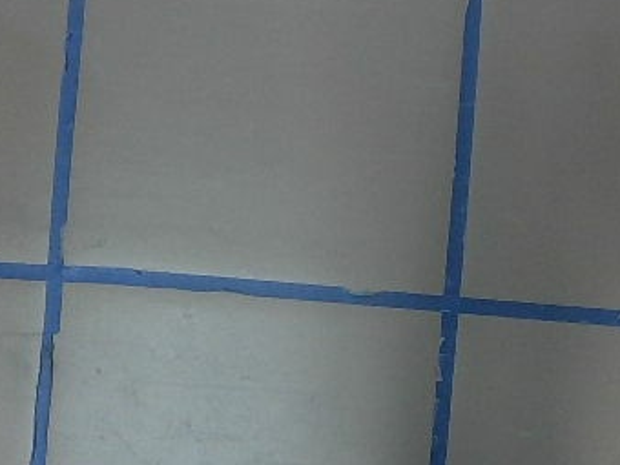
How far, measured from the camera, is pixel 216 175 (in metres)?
0.516

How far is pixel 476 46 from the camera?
514 mm

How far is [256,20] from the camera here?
51.9cm

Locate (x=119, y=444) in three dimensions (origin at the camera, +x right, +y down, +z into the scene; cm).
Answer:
(-11.6, 12.9, 51.3)

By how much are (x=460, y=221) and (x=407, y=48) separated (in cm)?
11.0

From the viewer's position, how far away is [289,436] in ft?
1.673

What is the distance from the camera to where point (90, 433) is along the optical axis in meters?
0.513

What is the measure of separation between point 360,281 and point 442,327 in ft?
0.186

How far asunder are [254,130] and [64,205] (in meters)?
0.125

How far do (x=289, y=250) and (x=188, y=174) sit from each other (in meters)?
0.077

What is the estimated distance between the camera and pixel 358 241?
20.18 inches

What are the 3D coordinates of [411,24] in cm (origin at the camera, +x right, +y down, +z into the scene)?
(6.2, -12.7, 51.6)

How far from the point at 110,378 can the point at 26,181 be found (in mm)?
131

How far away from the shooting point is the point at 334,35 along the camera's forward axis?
51.7 cm

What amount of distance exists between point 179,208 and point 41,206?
0.085m

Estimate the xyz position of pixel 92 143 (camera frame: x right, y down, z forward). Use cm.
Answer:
(-13.4, -5.5, 51.9)

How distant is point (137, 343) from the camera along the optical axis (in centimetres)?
51.4

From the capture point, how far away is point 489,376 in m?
0.508
